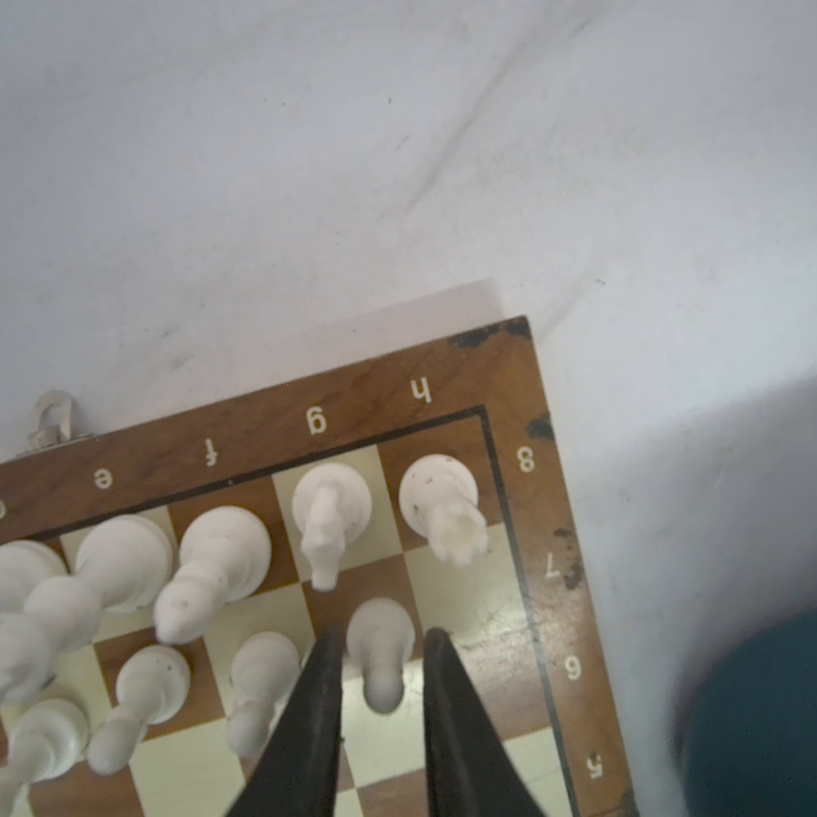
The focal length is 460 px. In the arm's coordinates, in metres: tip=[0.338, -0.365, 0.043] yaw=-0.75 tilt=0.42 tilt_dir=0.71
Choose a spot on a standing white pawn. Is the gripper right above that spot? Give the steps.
Standing white pawn: at (379, 658)
Spot straight below the gripper: (381, 660)
Error right in the image ≈ -0.001 m
Error up in the image ≈ -0.002 m
Image right, in the arm's axes = (cos(yaw), sin(yaw)) = (cos(-0.75), sin(-0.75)) = (0.732, -0.682)
Image up, in the arm's axes = (-sin(yaw), cos(yaw)) = (0.682, 0.732)
Move = error right * image right + error up * image up = -0.001 * (0.732, -0.682) + (-0.002) * (0.682, 0.732) = (-0.002, -0.001) m
New position = tip + move = (0.338, -0.365) + (-0.002, -0.001) = (0.336, -0.366) m
Distance to move = sqrt((-0.002)^2 + (-0.001)^2) = 0.002 m
Lined up (within 0.02 m)? 0.002 < 0.02, so yes
